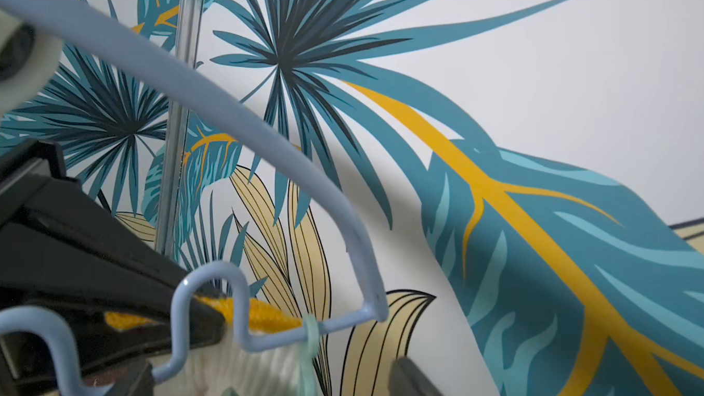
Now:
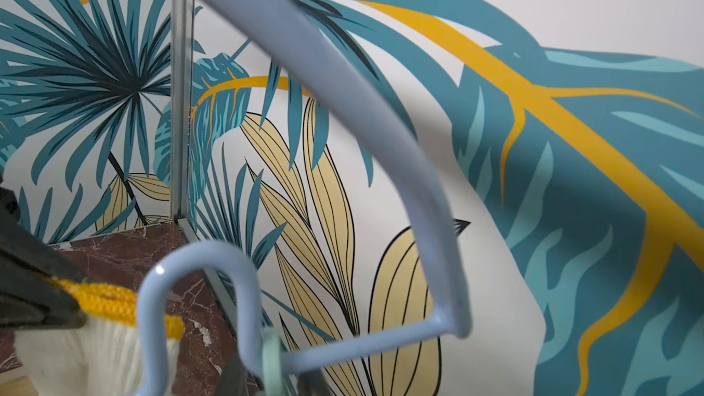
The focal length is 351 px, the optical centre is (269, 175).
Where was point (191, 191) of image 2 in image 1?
[176, 234]
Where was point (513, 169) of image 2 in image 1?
[473, 251]
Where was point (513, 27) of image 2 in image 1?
[473, 126]
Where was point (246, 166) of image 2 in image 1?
[232, 217]
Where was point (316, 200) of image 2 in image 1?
[297, 259]
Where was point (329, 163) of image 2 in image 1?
[311, 224]
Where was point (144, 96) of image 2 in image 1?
[140, 138]
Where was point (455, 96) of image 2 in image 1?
[424, 178]
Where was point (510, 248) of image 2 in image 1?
[470, 325]
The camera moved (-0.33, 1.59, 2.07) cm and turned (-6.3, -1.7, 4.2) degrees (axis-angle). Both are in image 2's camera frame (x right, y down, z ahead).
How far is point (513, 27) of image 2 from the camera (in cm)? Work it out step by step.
Match in image 1: (473, 126)
Lens distortion: small, but non-square pixels can throw off triangulation
Depth by eye ~ 22.1 cm
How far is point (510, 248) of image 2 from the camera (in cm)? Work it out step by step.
Match in image 1: (470, 325)
Lens distortion: small, but non-square pixels can throw off triangulation
Depth by eye ~ 23.4 cm
